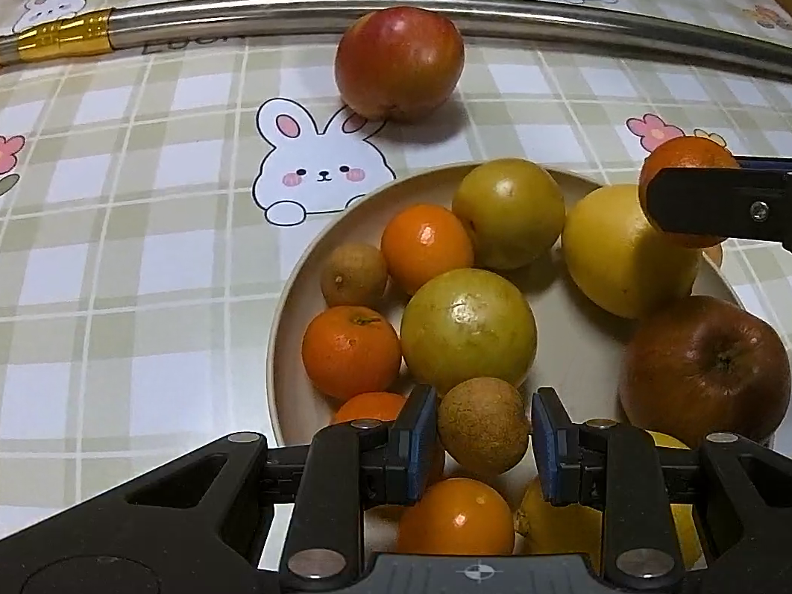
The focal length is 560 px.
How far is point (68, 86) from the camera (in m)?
0.270
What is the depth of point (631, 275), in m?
0.209
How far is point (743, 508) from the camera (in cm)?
6.8
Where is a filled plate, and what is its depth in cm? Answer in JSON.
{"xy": [298, 315], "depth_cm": 19.4}
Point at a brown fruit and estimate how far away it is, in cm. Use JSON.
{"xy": [485, 427], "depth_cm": 13.9}
